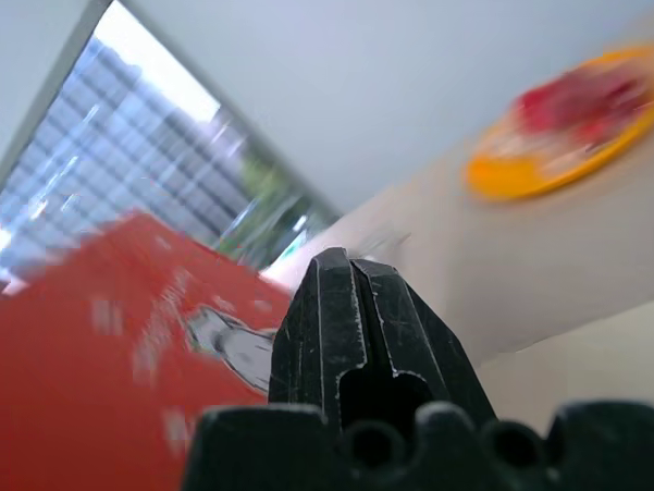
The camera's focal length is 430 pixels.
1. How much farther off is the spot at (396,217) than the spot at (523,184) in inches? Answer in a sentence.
Compared with the spot at (523,184), the spot at (396,217) is farther from the lens by 8 inches.
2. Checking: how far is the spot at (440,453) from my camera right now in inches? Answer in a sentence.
The distance between the camera and the spot at (440,453) comes out to 2 inches.
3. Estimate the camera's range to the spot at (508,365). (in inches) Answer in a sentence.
In this image, the depth of the spot at (508,365) is roughly 9 inches.
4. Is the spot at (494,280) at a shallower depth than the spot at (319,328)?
Nope.
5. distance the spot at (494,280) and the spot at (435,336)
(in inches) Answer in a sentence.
The direct distance between the spot at (494,280) and the spot at (435,336) works out to 12 inches.
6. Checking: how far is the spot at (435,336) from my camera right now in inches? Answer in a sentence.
From the viewpoint of this photo, the spot at (435,336) is 3 inches away.
